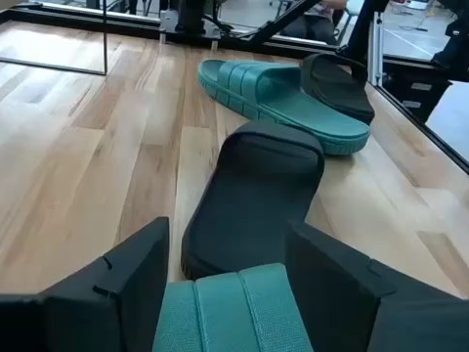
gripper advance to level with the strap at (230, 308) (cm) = 2.4
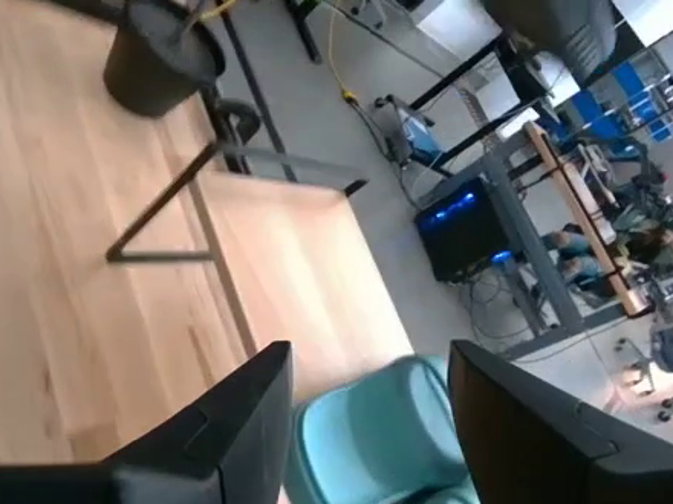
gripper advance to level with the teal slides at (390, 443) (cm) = 18.4
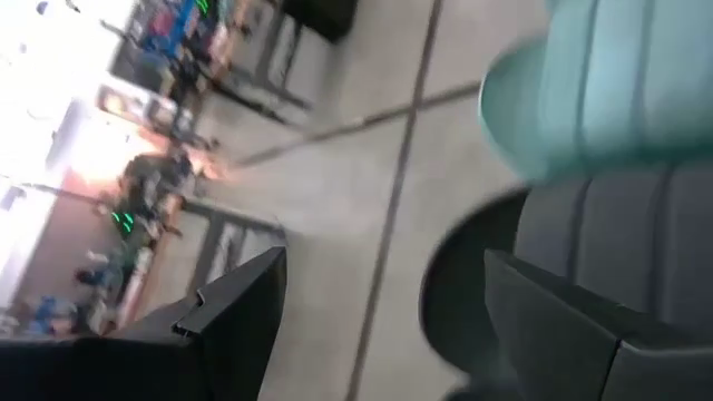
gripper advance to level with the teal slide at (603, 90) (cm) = 5.9
